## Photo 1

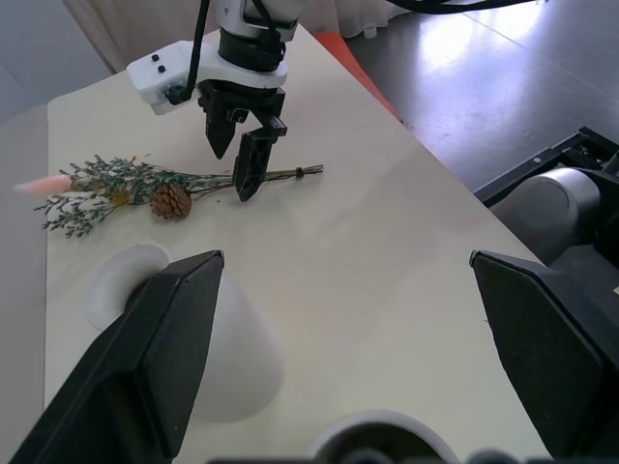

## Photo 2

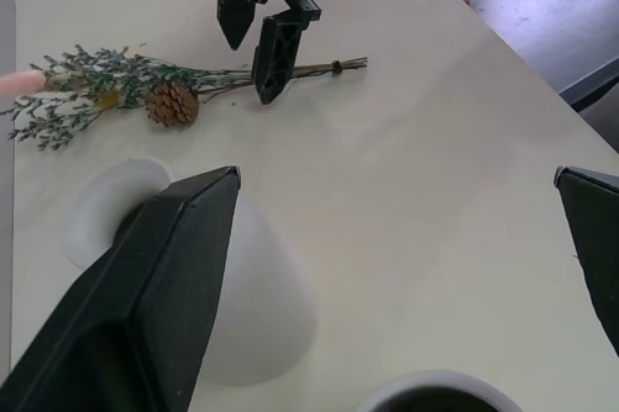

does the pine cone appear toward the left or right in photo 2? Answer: left
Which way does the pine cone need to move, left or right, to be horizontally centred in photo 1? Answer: right
